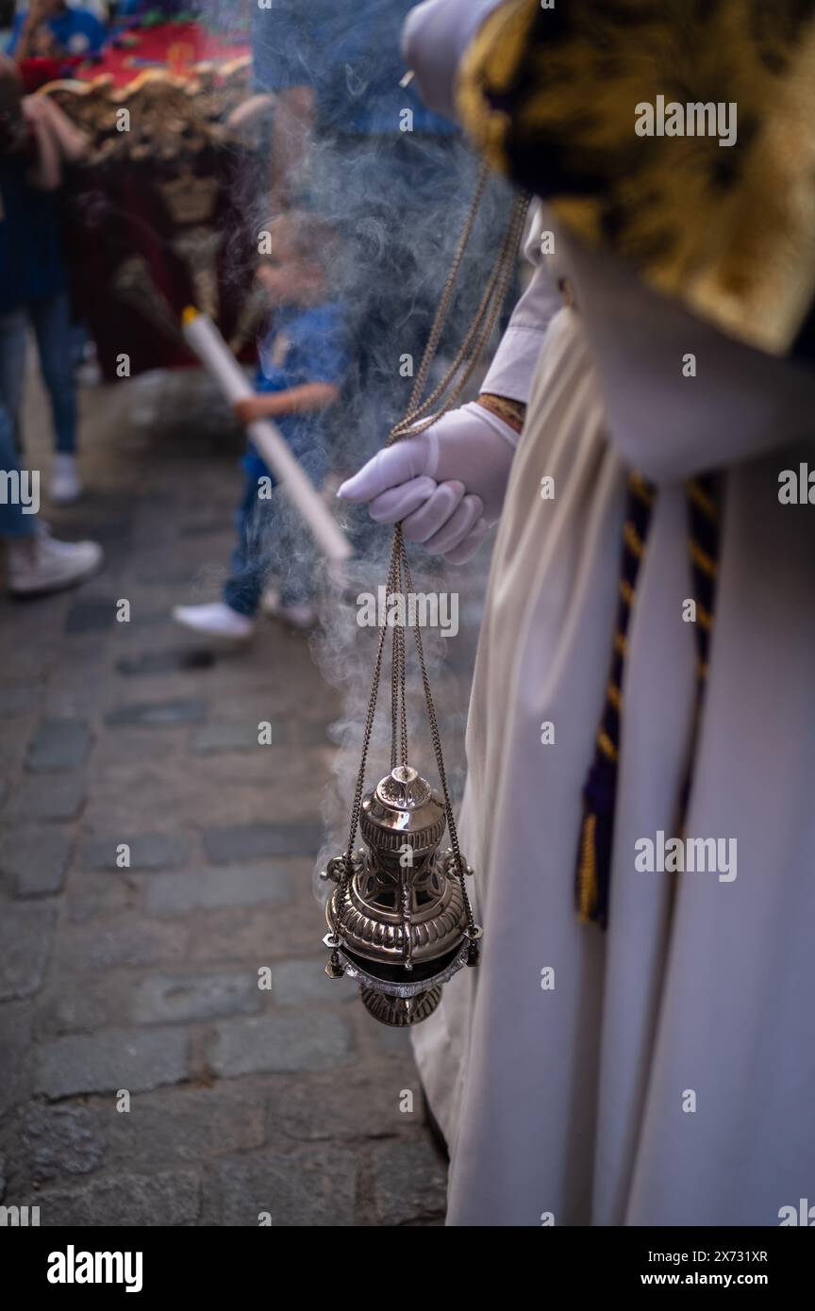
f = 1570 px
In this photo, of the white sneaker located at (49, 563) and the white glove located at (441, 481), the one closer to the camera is the white glove.
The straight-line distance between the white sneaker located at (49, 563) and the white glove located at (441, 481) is 2.4 m.
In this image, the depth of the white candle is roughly 3.1 m.
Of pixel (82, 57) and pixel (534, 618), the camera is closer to pixel (534, 618).
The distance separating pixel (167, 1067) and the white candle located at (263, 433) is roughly 1.3 m.
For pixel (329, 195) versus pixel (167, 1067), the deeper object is pixel (329, 195).
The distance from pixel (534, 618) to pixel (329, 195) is 1.4 m.
